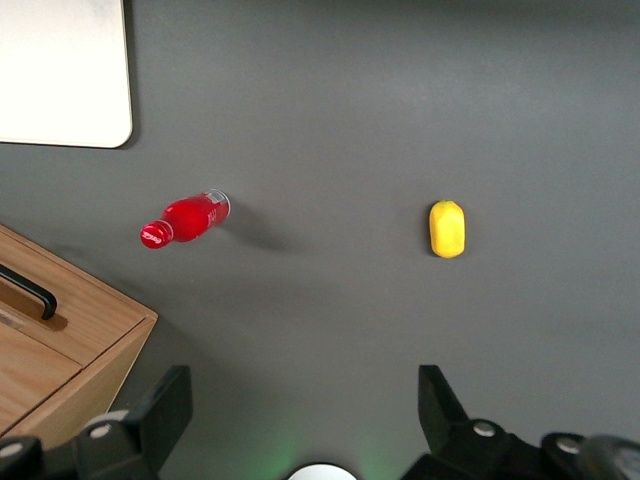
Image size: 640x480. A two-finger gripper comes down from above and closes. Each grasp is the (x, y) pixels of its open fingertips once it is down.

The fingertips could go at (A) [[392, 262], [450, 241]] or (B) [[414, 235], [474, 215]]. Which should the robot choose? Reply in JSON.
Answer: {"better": "B", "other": "finger_hits_object"}

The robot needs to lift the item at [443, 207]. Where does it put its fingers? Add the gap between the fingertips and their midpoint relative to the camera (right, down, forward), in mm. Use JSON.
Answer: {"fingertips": [[422, 229], [466, 225]], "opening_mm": 62, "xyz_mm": [170, -18, 547]}

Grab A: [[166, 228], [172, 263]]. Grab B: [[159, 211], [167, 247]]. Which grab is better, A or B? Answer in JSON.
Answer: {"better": "B", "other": "finger_hits_object"}

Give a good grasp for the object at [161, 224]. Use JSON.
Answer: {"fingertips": [[153, 210], [176, 249]]}

